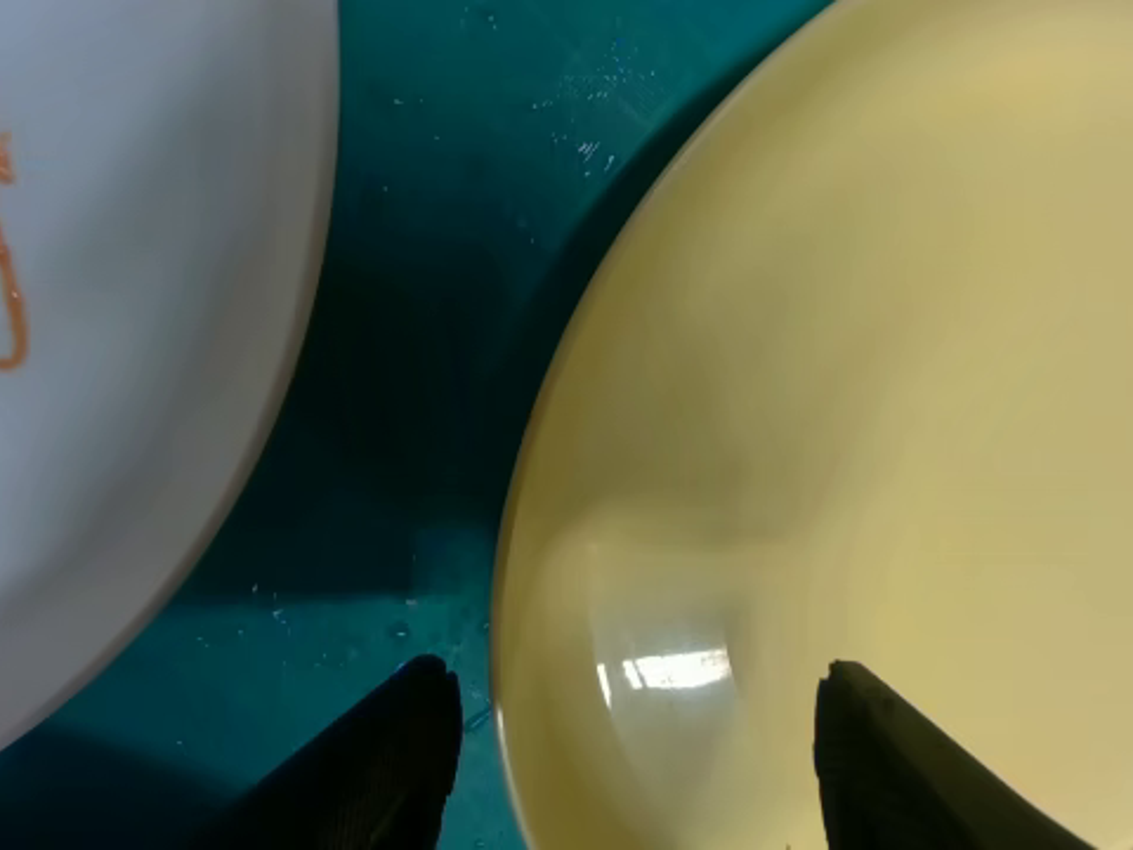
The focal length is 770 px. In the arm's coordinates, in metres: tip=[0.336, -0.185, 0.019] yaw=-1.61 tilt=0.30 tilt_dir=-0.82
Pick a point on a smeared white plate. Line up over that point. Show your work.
Smeared white plate: at (71, 355)
Spot straight below the gripper: (607, 629)
Gap right in the image ~ -0.064 m
Gap up in the image ~ 0.042 m
Image right, in the arm's axes = (cos(yaw), sin(yaw)) = (cos(-1.61), sin(-1.61)) = (-0.039, -0.999)
Image up, in the arm's axes = (-sin(yaw), cos(yaw)) = (0.999, -0.039)
Move = gap right * image right + gap up * image up = -0.064 * (-0.039, -0.999) + 0.042 * (0.999, -0.039) = (0.044, 0.062) m
Target = tip + move = (0.336, -0.185) + (0.044, 0.062) = (0.380, -0.123) m
Length of the move = sqrt(0.044**2 + 0.062**2) = 0.076 m
Lined up before the move (within 0.02 m)? 0.076 >= 0.02, so no
